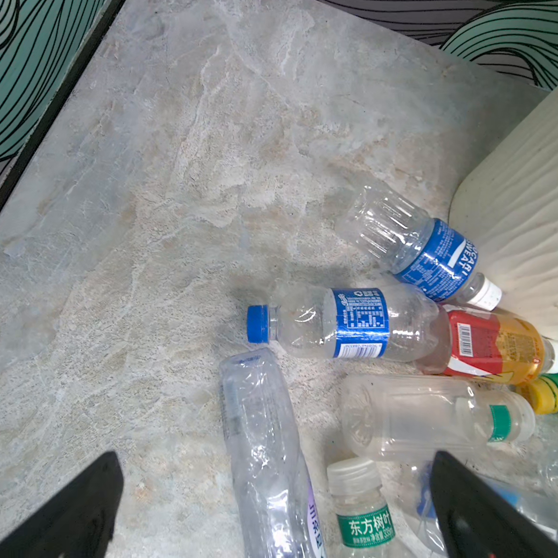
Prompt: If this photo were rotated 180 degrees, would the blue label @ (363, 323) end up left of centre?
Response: yes

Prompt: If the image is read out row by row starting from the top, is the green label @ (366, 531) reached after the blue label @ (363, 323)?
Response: yes

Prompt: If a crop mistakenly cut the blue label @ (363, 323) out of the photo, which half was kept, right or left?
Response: left

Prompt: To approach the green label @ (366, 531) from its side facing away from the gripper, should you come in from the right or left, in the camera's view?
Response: right

